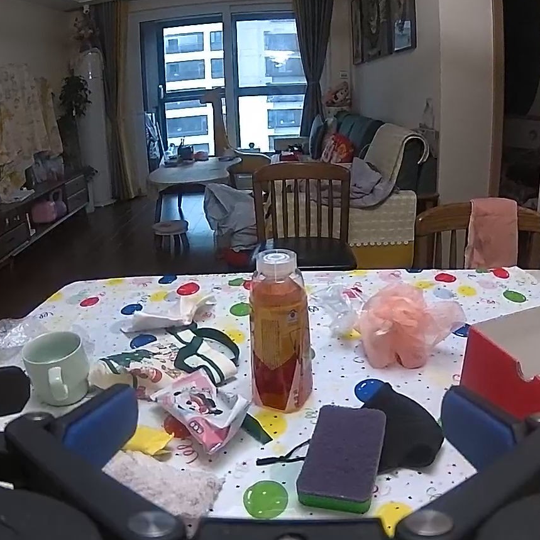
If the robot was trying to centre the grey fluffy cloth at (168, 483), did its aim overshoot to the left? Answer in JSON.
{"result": "no"}
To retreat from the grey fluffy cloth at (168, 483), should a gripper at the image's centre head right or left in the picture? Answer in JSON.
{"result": "right"}
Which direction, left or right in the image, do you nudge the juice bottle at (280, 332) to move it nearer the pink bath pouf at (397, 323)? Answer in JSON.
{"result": "right"}
